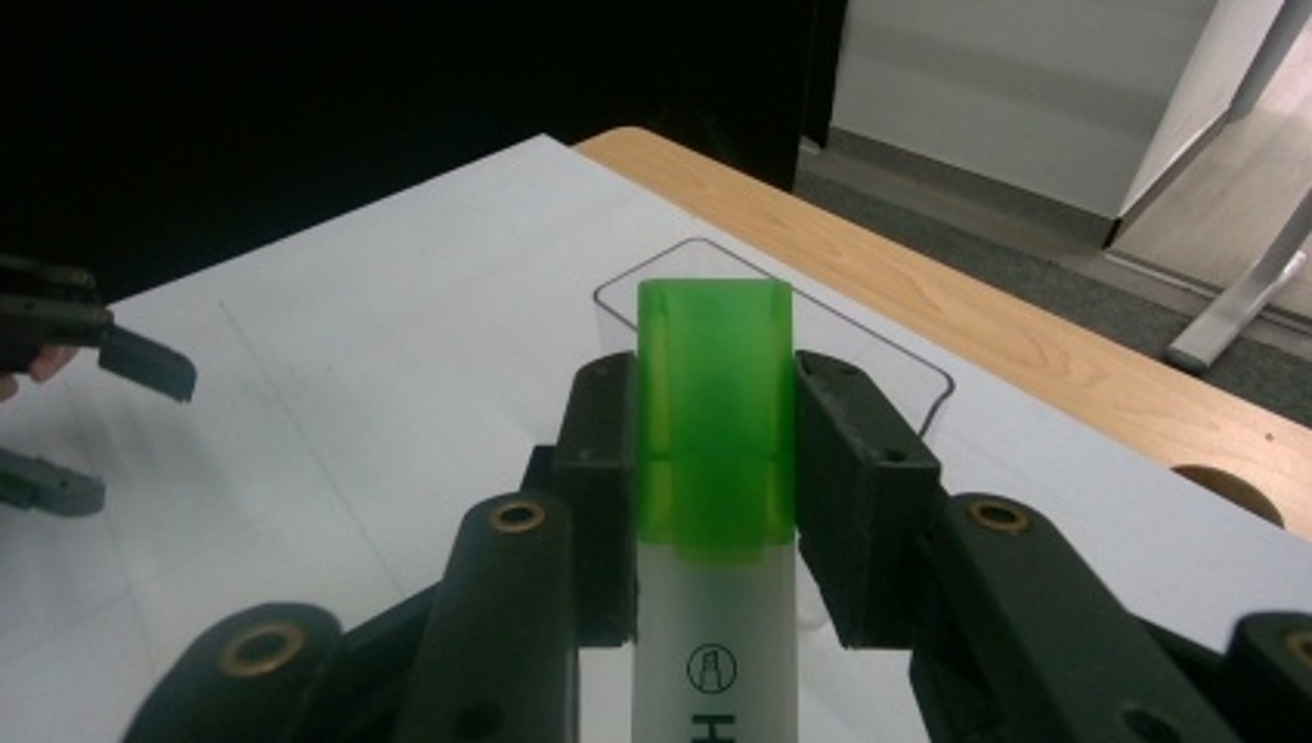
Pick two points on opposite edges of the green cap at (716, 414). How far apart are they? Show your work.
Real size ~ 3.5 cm
Endpoints: (716, 280), (716, 558)
Size in pixels = 558 - 280 = 278 px
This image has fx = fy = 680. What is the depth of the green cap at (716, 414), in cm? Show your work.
Depth = focal length * real size / size in pixels = 680 * 3.5 / 278 = 8.6 cm
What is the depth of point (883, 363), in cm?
24.3
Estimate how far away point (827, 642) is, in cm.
26.4
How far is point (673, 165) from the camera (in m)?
0.603
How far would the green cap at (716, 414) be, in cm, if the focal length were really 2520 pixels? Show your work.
Depth = focal length * real size / size in pixels = 2520 * 3.5 / 278 = 31.7 cm
